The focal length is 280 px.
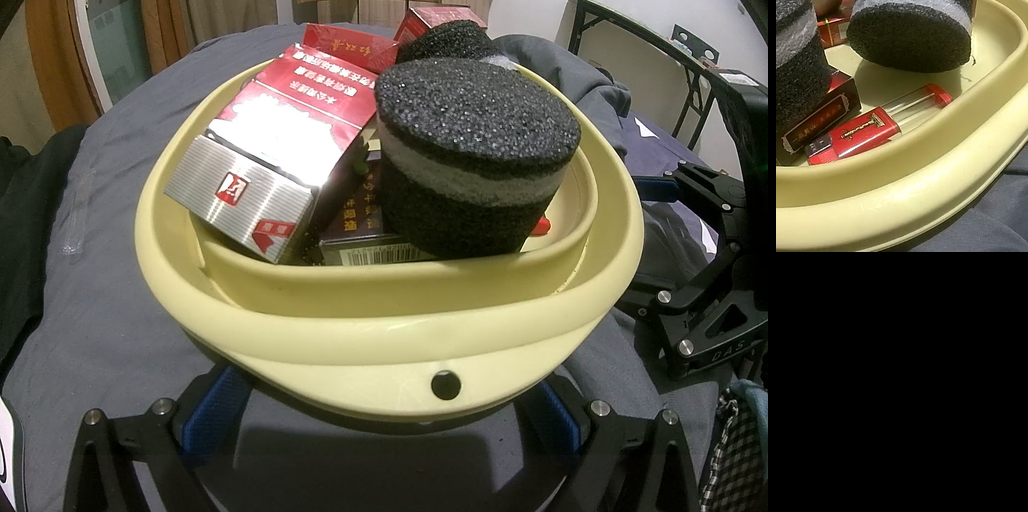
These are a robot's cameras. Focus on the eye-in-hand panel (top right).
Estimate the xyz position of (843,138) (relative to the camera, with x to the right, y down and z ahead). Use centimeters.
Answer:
(-2.4, 0.5, 11.3)

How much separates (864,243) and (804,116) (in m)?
0.063

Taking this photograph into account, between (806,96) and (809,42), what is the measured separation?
0.072 feet

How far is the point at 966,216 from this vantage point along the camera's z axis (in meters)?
0.097

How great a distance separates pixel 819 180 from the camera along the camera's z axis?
0.086m

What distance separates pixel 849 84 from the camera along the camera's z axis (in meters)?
0.125

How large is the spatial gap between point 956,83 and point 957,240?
0.324 ft

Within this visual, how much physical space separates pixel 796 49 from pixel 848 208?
6.2 cm

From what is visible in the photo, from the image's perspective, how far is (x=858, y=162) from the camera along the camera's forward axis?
86 millimetres

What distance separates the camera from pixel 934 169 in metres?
0.076

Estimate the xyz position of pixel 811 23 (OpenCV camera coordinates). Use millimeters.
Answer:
(-35, -40, 99)

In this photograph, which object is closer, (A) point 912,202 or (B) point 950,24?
(A) point 912,202

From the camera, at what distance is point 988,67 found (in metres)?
0.175

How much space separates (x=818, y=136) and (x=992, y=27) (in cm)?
14.3

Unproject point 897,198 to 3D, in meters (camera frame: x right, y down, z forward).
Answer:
(-0.001, 0.019, 0.071)

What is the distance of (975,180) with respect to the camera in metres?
0.077

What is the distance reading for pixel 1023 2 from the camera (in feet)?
0.552

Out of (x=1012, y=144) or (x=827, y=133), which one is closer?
(x=1012, y=144)

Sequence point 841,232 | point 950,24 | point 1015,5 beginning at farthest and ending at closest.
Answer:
point 1015,5 → point 950,24 → point 841,232

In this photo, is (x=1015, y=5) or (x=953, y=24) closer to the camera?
(x=953, y=24)

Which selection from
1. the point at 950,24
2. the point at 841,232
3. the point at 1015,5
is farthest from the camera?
the point at 1015,5

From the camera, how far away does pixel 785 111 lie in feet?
0.342

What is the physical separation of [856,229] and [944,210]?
25 mm
